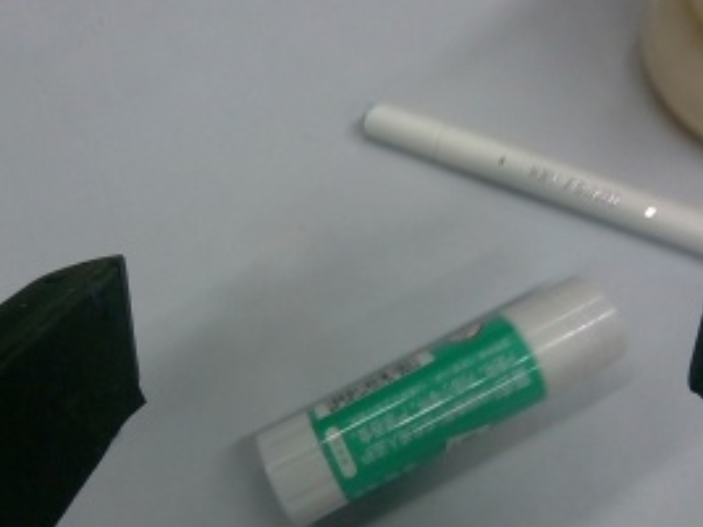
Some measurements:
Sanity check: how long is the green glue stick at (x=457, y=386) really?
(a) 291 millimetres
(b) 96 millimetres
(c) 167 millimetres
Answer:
b
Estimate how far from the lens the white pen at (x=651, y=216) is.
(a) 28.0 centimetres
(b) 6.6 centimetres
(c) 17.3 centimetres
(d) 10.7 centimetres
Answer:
c
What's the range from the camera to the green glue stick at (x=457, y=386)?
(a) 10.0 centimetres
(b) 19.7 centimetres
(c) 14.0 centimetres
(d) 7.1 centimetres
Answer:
c
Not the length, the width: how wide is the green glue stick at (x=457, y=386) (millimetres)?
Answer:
24 millimetres
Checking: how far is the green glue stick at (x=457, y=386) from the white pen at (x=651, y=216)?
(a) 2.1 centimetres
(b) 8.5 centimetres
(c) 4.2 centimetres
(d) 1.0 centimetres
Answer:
b
